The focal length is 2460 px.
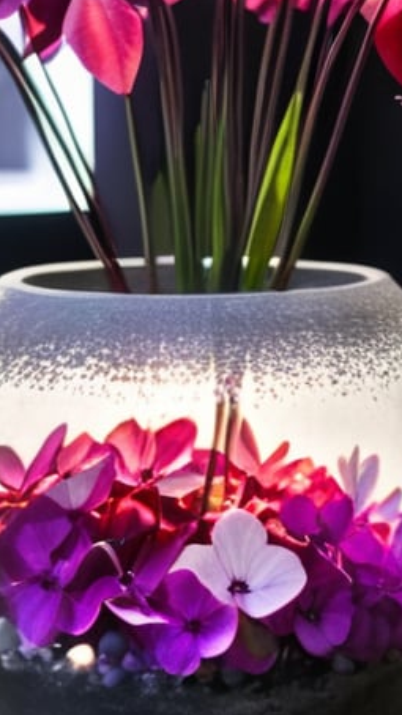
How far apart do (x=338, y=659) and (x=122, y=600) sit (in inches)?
4.2

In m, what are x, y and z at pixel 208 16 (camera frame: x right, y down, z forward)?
(0.01, -0.56, 4.00)

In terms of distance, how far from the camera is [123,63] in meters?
1.17

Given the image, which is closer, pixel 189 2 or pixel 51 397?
pixel 51 397

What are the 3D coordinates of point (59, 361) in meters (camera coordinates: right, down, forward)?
(-0.07, 0.00, 1.15)

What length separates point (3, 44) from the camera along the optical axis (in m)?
1.22

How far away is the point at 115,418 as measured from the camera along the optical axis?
45.0 inches

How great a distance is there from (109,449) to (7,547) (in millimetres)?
68

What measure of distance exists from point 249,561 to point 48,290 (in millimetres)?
176

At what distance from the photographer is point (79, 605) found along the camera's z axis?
1151 millimetres

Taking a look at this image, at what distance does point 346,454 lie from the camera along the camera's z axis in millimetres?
1154

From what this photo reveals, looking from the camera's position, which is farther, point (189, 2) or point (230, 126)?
point (189, 2)

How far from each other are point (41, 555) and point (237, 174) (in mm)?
213

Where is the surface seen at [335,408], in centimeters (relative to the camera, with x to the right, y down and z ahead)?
(6, 2, 115)

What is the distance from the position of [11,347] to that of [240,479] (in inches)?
5.0

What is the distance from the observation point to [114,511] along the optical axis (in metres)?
1.15

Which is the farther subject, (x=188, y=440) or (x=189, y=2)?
(x=189, y=2)

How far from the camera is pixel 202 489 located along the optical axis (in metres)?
1.15

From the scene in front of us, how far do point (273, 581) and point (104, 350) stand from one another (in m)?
0.13

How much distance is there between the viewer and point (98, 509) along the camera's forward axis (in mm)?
1158

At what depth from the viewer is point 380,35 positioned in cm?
124
